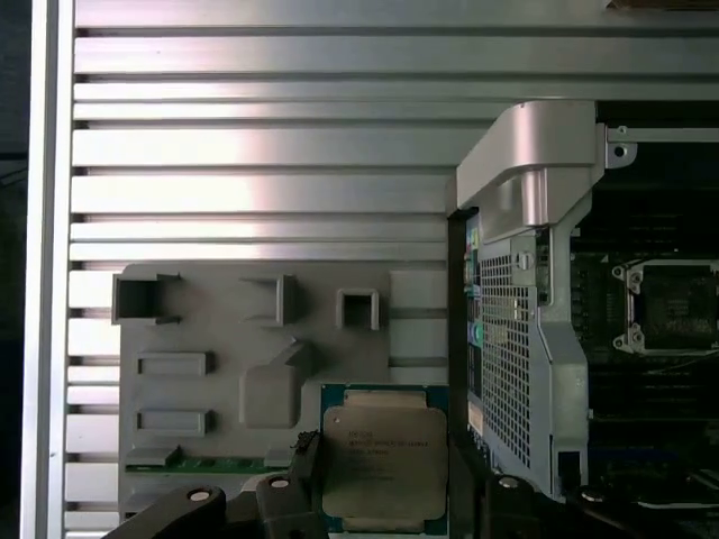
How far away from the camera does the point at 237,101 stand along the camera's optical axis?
374 millimetres

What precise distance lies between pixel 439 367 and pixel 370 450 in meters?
0.225

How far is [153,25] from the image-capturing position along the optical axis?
14.86 inches

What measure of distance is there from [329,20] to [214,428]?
353 millimetres

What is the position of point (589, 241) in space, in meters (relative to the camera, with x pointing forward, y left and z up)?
(0.347, -0.181, 0.025)

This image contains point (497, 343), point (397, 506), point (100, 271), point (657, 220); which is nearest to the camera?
point (397, 506)

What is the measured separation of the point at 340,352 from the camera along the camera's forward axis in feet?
1.186

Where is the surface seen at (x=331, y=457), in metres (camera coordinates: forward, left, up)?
(0.152, 0.009, -0.063)

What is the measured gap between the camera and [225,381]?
0.360 metres

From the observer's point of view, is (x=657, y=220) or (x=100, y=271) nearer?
(x=657, y=220)

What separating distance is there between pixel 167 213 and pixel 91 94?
0.123 meters

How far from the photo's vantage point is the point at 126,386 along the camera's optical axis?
360mm

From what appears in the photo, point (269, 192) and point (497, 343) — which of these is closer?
point (497, 343)

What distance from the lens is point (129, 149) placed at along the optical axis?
14.69 inches

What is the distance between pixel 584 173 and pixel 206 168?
0.290 m

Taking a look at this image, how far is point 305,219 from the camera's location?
37.1 centimetres

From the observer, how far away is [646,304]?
1.130 feet

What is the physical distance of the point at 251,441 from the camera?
1.175 feet

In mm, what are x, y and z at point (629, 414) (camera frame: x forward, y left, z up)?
(342, -211, -109)

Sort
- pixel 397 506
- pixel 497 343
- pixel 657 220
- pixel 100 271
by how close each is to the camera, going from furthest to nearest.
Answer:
pixel 100 271 → pixel 657 220 → pixel 497 343 → pixel 397 506

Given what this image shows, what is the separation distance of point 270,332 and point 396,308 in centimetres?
10.4

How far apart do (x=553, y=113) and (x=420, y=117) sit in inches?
7.34
